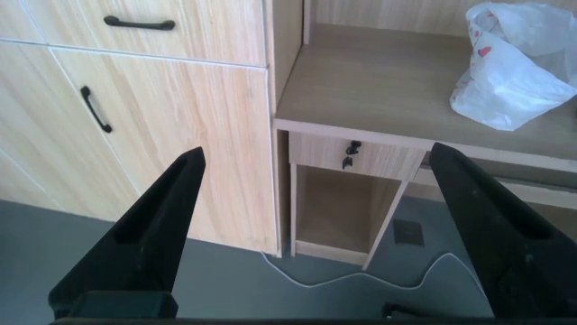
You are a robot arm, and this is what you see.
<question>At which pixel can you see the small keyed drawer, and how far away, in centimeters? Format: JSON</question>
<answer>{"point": [351, 155], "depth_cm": 65.4}</answer>
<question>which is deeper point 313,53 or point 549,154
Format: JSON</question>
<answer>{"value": "point 313,53"}</answer>
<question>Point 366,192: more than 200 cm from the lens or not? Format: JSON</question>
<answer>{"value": false}</answer>
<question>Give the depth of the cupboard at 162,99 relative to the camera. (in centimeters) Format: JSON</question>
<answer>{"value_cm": 62.2}</answer>
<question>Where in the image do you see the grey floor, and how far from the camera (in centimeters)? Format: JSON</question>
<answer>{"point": [54, 239], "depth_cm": 113.1}</answer>
